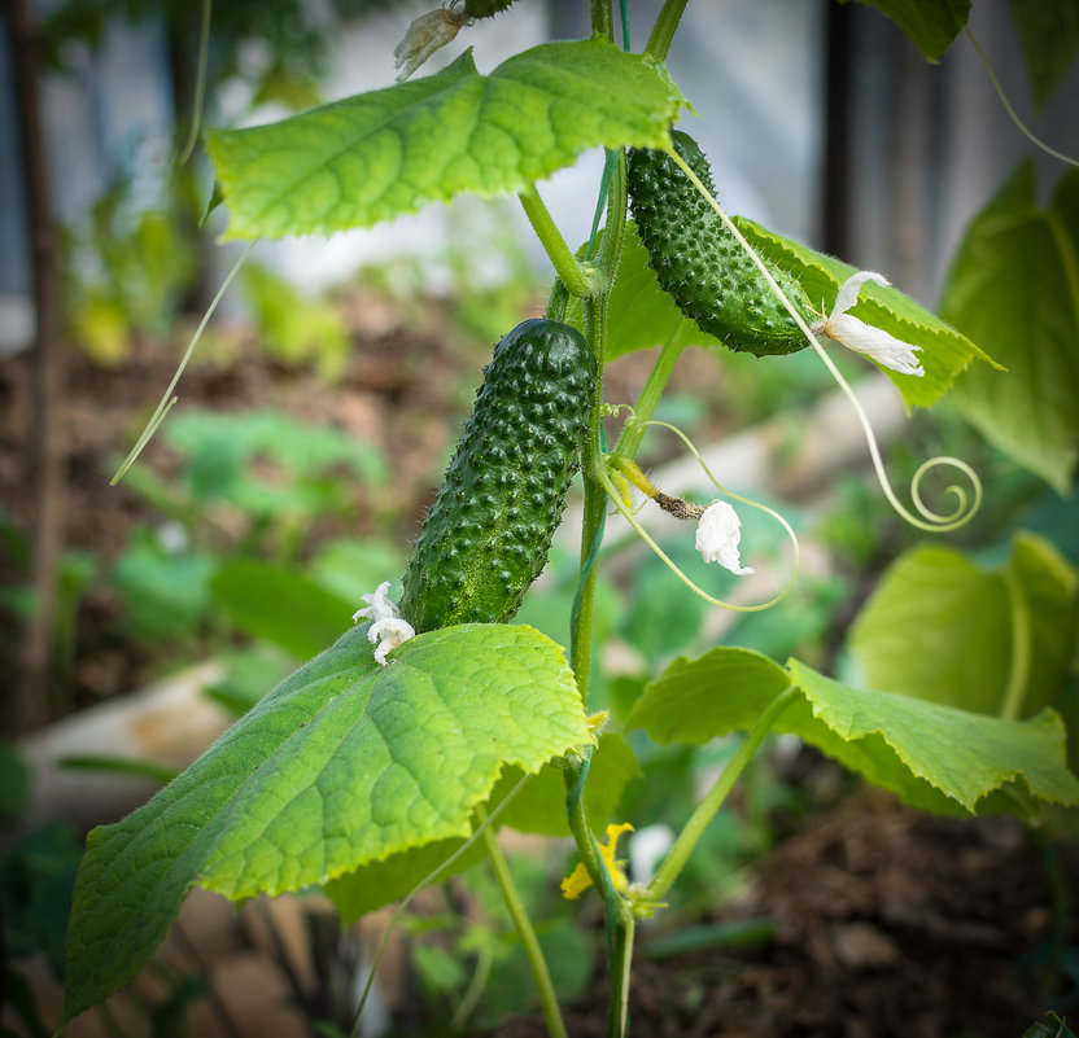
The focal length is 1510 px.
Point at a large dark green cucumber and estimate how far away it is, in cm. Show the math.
Location: (505, 481)
Edges: (445, 626), (567, 325)
Span in pixels = √((567 − 445)² + (626 − 325)²) = 325 px
Real span ≈ 9.1 cm
Depth = focal length × real span ÷ span in pixels = 1510 × 9.1 ÷ 325 = 42.3 cm
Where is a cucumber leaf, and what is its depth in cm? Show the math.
Location: (324, 783)
Edges: (68, 934), (562, 655)
Span in pixels = √((562 − 68)² + (934 − 655)²) = 567 px
Real span ≈ 14.7 cm
Depth = focal length × real span ÷ span in pixels = 1510 × 14.7 ÷ 567 = 39.1 cm
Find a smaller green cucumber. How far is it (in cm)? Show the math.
Location: (708, 257)
Edges: (633, 153), (776, 353)
Span in pixels = √((776 − 633)² + (353 − 153)²) = 246 px
Real span ≈ 6.8 cm
Depth = focal length × real span ÷ span in pixels = 1510 × 6.8 ÷ 246 = 41.7 cm
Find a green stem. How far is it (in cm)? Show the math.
Location: (597, 417)
Edges: (581, 697), (620, 153)
Span in pixels = √((620 − 581)² + (697 − 153)²) = 545 px
Real span ≈ 15.9 cm
Depth = focal length × real span ÷ span in pixels = 1510 × 15.9 ÷ 545 = 44.1 cm
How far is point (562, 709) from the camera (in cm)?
38.8
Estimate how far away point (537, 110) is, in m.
0.379
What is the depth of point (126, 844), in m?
0.417
